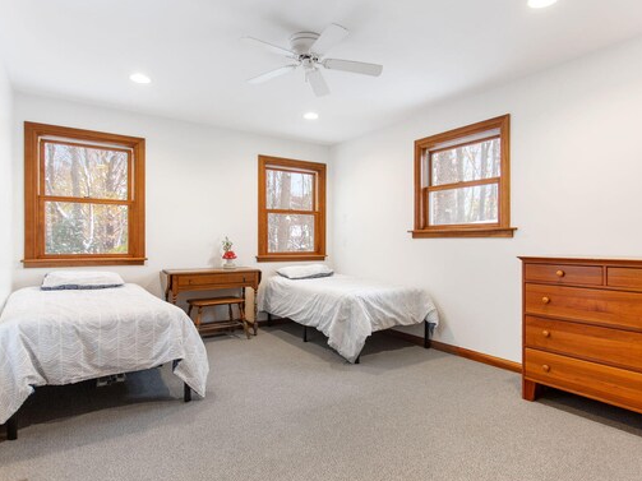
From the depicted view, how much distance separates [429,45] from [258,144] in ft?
9.42

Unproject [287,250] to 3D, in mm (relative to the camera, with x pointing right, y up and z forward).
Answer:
(-434, -139, 5552)

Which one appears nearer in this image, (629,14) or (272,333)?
(629,14)

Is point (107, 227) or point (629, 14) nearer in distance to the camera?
point (629, 14)

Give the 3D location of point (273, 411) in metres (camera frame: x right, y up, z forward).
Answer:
(-0.30, -1.10, 2.64)

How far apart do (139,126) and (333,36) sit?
2.91m

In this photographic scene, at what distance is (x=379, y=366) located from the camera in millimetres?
3552

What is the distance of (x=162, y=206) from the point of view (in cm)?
469

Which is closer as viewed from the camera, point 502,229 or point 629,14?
point 629,14

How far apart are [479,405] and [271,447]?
1411 mm

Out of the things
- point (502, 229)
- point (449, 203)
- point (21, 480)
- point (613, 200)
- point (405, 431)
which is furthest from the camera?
point (449, 203)

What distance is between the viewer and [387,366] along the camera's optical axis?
3.55 metres

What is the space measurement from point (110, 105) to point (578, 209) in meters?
4.40

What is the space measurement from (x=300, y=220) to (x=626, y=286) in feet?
13.0

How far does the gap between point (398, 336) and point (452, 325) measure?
779mm

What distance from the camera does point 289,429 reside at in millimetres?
2388

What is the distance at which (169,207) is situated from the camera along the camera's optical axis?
4.73 meters

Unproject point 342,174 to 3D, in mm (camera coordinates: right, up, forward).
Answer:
(305, 901, 5622)

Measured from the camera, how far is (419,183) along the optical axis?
4.39 meters

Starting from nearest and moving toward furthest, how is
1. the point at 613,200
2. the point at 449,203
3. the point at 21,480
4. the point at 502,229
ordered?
1. the point at 21,480
2. the point at 613,200
3. the point at 502,229
4. the point at 449,203

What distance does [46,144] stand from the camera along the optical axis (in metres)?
4.24

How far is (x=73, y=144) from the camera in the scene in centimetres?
435

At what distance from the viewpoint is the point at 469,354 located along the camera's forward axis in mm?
3744
